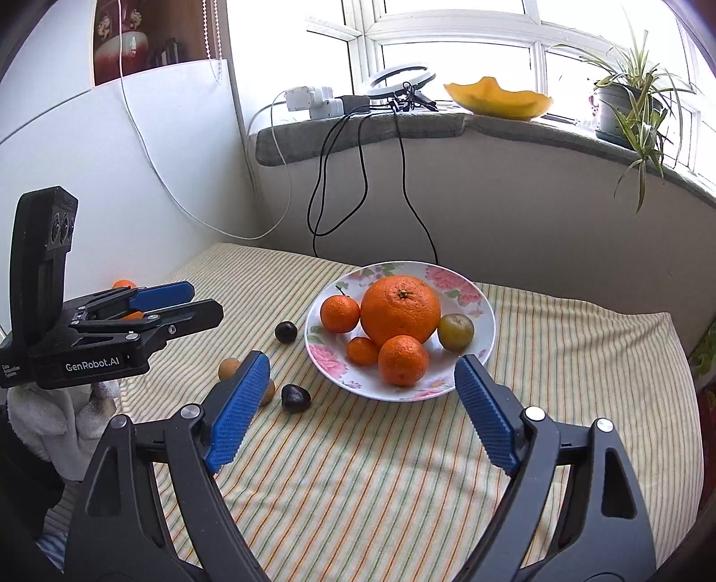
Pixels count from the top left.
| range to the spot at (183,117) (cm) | 37.1 |
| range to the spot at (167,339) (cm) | 12.7 |
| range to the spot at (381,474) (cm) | 16.5 |
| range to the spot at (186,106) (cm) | 36.6 |
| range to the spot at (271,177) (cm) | 53.6 |
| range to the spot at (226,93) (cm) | 43.6 |
